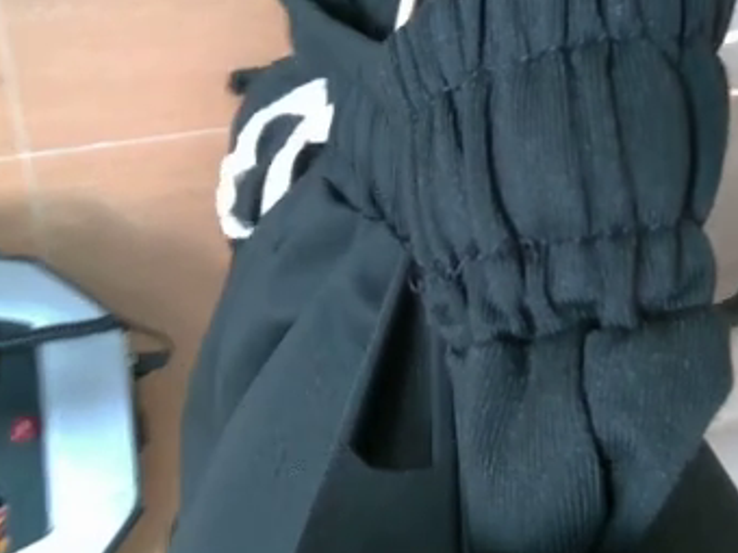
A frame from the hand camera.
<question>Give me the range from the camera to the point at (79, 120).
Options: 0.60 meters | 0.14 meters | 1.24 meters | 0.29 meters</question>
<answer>1.24 meters</answer>
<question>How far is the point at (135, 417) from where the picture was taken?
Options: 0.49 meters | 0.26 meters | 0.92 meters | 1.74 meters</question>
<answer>0.92 meters</answer>
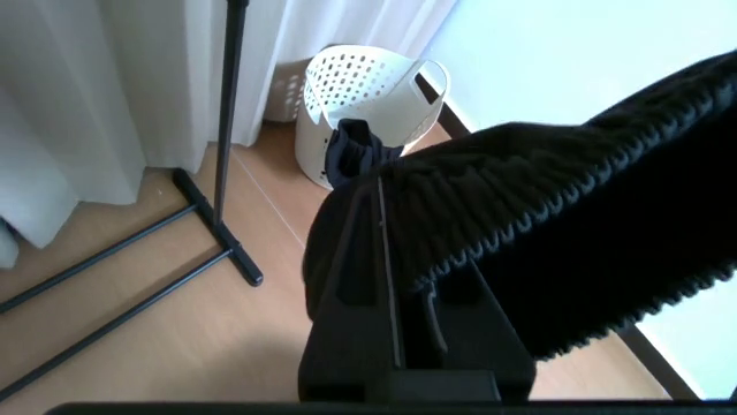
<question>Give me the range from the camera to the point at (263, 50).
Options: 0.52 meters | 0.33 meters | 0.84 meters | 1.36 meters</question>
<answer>0.84 meters</answer>
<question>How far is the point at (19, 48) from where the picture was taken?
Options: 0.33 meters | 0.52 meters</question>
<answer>0.52 meters</answer>
